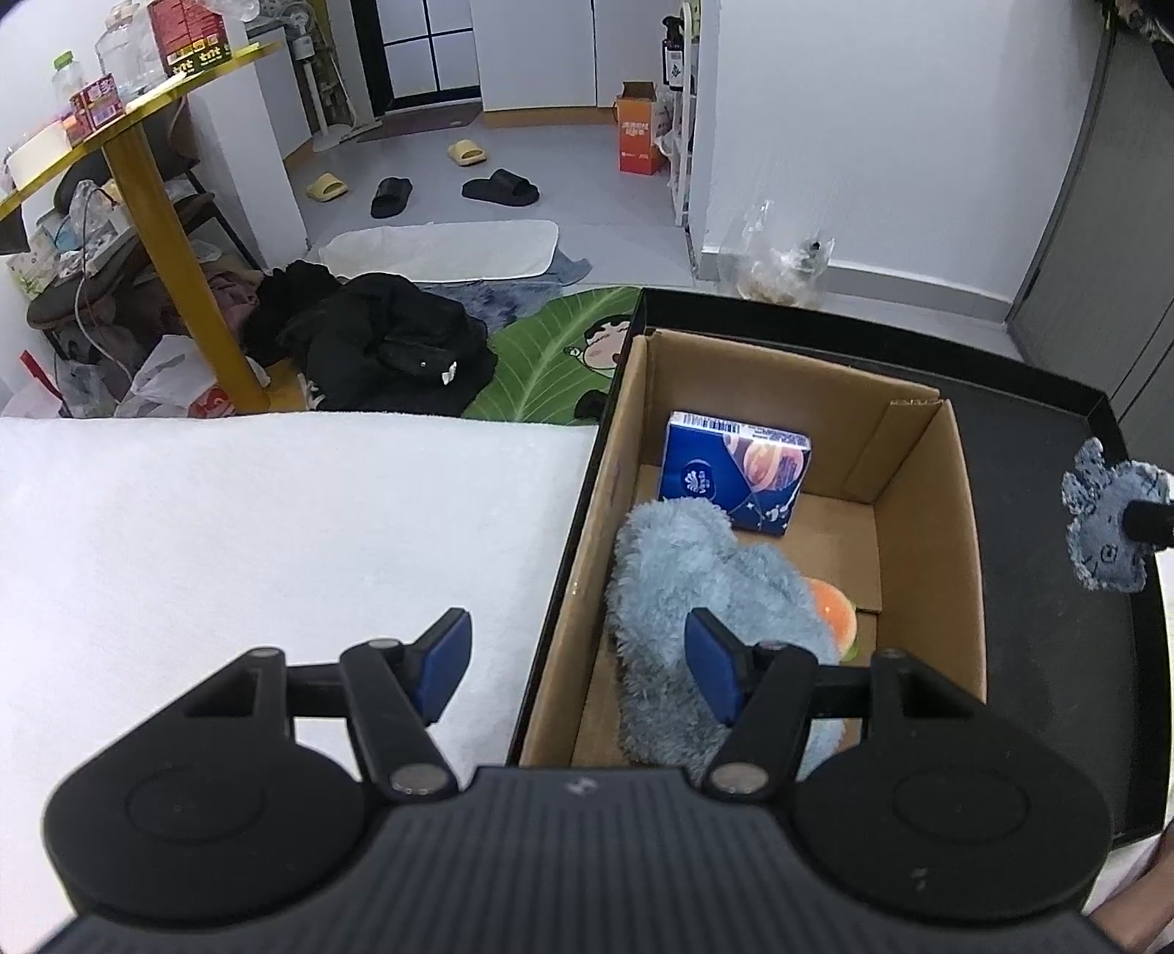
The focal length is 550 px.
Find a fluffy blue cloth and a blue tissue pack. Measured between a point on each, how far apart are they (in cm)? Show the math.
Fluffy blue cloth: at (704, 587), depth: about 18.4 cm
Blue tissue pack: at (734, 481), depth: about 25.7 cm
Offset in the image plane: about 4.9 cm
Depth offset = 25.7 - 18.4 = 7.3 cm
Total distance = sqrt(offset in the image plane^2 + depth offset^2) = sqrt(4.9^2 + 7.3^2) = 8.8 cm
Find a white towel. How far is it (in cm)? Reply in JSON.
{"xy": [257, 529], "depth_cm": 30.3}
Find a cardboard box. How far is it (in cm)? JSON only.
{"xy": [962, 557], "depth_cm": 17.8}
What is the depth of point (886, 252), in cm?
104.6
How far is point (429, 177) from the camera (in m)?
1.63
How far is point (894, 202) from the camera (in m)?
0.94
